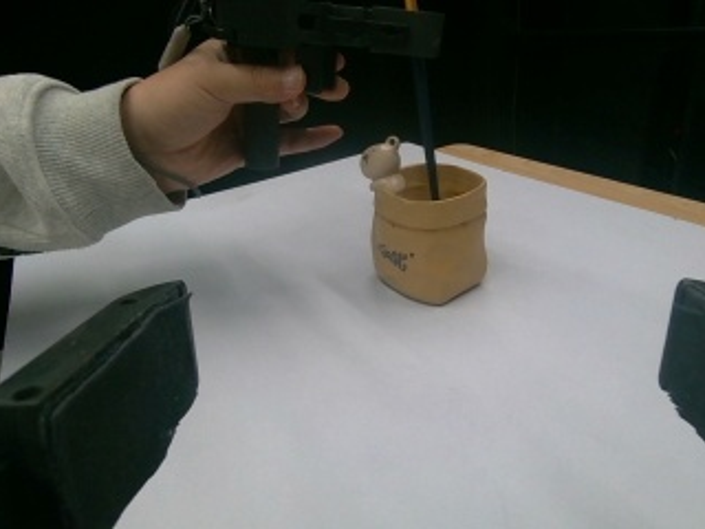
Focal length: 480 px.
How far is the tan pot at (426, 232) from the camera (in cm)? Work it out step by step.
Real size ≈ 7.6 cm
Edge pixels: (373, 234), (483, 234)
Size in pixels = 483 - 373 = 110 px
Distance from the camera = focal length * real size / size in pixels = 480 * 7.6 / 110 = 33.2 cm
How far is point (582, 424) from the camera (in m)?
0.23
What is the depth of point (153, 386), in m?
0.07
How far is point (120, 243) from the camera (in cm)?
46.7
